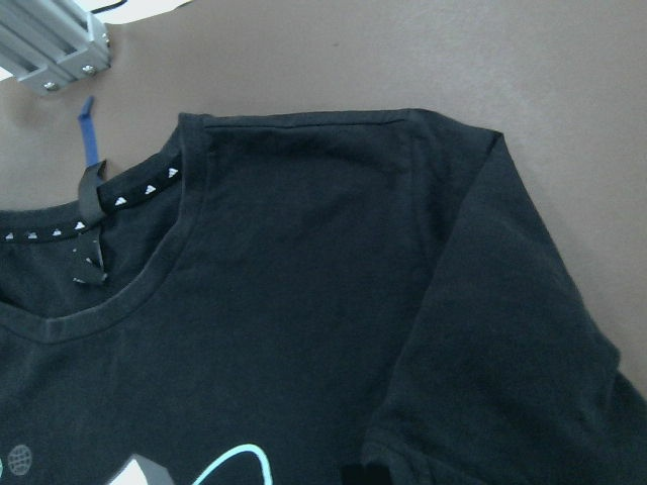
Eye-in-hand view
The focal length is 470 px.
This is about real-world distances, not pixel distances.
**Question:** What's the distance between the spot at pixel (92, 281) and the spot at pixel (444, 229)?
**Answer:** 219 mm

**Question:** Checking: how far is the spot at pixel (376, 135) from my camera right now?
**Answer:** 271 mm

**Question:** Where along the depth axis is the spot at pixel (133, 413), counting from the camera?
**Answer:** 273 mm

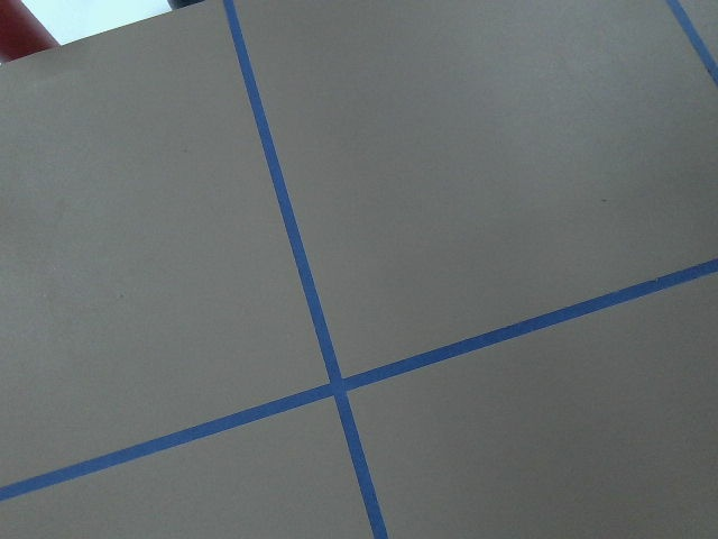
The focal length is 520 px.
**Question:** What's the distance between the spot at pixel (493, 261) and the spot at pixel (119, 237)?
**Answer:** 323 mm

**Question:** Checking: how far is the spot at pixel (219, 457) from my camera right now?
**Answer:** 405 mm

**Question:** Where along the depth axis is the spot at pixel (361, 518), counting from the camera?
**Answer:** 387 mm

